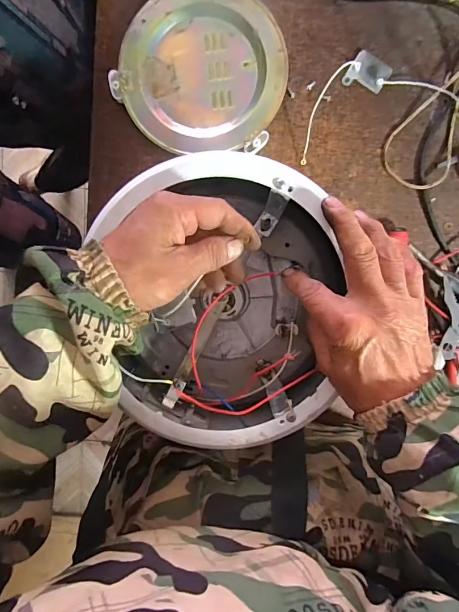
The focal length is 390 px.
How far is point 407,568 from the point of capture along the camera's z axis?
351 mm

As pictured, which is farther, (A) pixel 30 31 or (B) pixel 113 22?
(B) pixel 113 22

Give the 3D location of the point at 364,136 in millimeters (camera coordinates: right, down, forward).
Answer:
(172, -215, 492)

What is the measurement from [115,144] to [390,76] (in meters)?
0.359

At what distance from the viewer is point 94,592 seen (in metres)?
0.208

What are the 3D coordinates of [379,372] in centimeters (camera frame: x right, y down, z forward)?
(10.5, 4.6, 27.6)

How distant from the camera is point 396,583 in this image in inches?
13.48

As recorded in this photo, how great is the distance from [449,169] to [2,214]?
1.687ft

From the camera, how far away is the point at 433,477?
0.253 m

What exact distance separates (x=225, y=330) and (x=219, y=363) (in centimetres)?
3.4

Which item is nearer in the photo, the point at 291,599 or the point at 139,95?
the point at 291,599

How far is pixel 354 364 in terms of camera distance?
279mm

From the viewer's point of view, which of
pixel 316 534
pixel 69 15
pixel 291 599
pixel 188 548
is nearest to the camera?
pixel 291 599

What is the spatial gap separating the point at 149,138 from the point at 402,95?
324mm

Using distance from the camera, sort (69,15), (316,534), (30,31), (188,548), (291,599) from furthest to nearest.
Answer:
1. (69,15)
2. (30,31)
3. (316,534)
4. (188,548)
5. (291,599)

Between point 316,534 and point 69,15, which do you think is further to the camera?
point 69,15

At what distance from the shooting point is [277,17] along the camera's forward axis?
0.485m

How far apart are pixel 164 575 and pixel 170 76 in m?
0.511

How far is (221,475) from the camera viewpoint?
1.185 feet

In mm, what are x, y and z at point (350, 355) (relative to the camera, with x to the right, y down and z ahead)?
(86, 35, 278)

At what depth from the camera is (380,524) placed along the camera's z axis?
353 millimetres

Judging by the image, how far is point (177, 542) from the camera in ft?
0.864

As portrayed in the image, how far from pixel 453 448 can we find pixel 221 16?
20.44 inches
